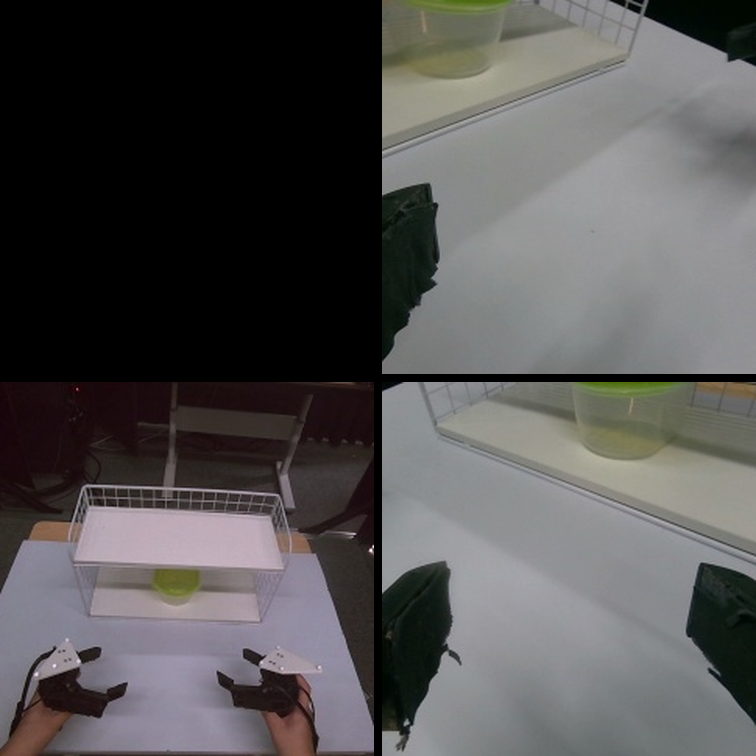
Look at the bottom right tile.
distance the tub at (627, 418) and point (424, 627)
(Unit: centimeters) 22.8
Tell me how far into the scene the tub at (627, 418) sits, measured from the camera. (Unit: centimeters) 25.2
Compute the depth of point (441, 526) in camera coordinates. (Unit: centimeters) 25.6
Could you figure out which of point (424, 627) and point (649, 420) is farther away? point (649, 420)
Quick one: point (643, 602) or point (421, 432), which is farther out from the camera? point (421, 432)
